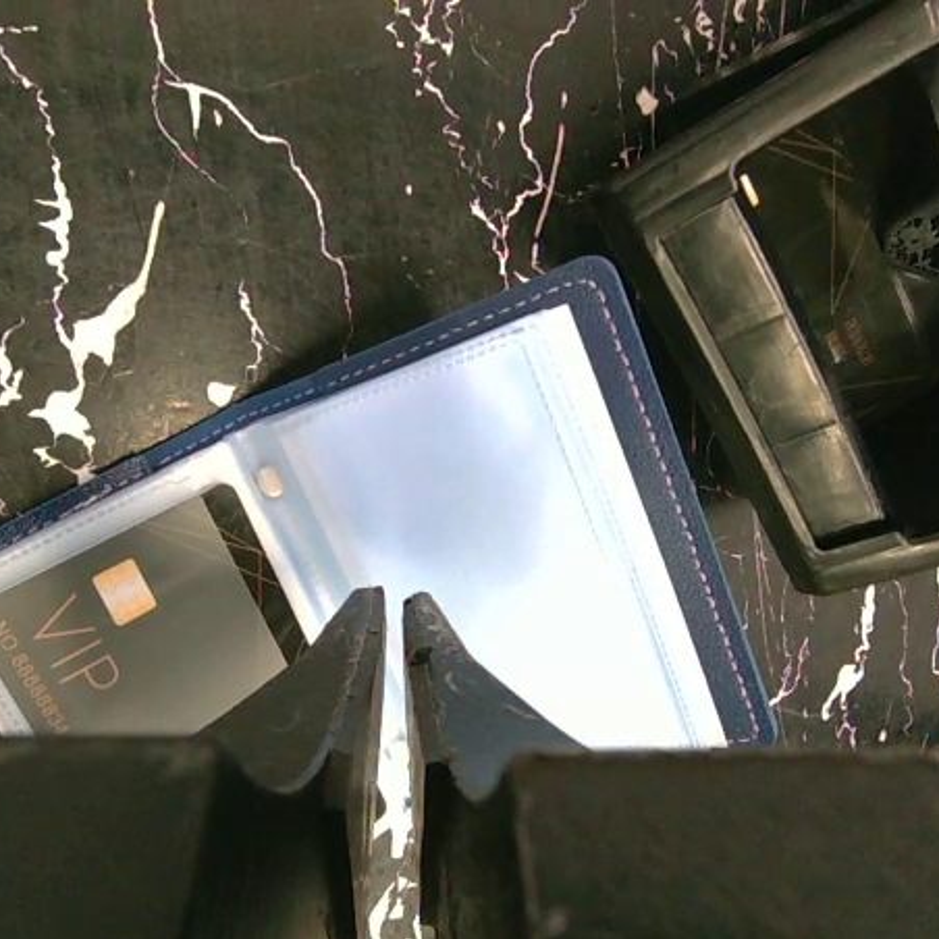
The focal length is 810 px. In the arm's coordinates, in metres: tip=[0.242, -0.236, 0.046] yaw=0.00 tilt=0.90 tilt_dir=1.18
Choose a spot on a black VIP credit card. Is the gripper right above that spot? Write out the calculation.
Black VIP credit card: at (152, 632)
Going straight down, the gripper lands at: (321, 583)
Offset right in the image ≈ -0.039 m
Offset up in the image ≈ -0.006 m
Image right, in the arm's axes = (cos(yaw), sin(yaw)) = (cos(0.00), sin(0.00)) = (1.000, 0.000)
Image up, in the arm's axes = (-sin(yaw), cos(yaw)) = (0.000, 1.000)
Move = offset right × image right + offset up × image up = -0.039 × (1.000, 0.000) + (-0.006) × (0.000, 1.000) = (-0.039, -0.006) m
New position = tip + move = (0.242, -0.236) + (-0.039, -0.006) = (0.203, -0.242) m
Length of the move = √((-0.039)² + (-0.006)²) = 0.039 m
Lined up (within 0.02 m)? 0.039 ≥ 0.02, so no
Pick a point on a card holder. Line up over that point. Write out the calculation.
Card holder: at (485, 462)
Going straight down, the gripper lands at: (321, 583)
Offset right in the image ≈ 0.018 m
Offset up in the image ≈ 0.027 m
Image right, in the arm's axes = (cos(yaw), sin(yaw)) = (cos(0.00), sin(0.00)) = (1.000, 0.000)
Image up, in the arm's axes = (-sin(yaw), cos(yaw)) = (0.000, 1.000)
Move = offset right × image right + offset up × image up = 0.018 × (1.000, 0.000) + 0.027 × (0.000, 1.000) = (0.018, 0.027) m
New position = tip + move = (0.242, -0.236) + (0.018, 0.027) = (0.260, -0.209) m
Length of the move = √(0.018² + 0.027²) = 0.032 m
Lined up before moving (within 0.02 m)? 0.032 ≥ 0.02, so no
